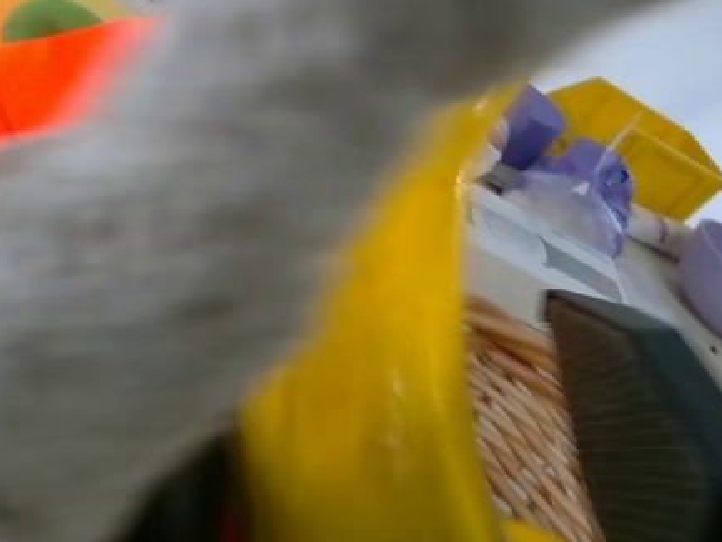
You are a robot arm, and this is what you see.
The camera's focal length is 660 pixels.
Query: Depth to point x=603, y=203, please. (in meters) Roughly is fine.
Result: 0.49
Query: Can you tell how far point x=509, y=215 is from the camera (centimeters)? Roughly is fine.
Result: 44
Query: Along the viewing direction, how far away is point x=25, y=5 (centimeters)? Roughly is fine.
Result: 28
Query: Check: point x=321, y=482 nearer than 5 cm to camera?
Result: No.
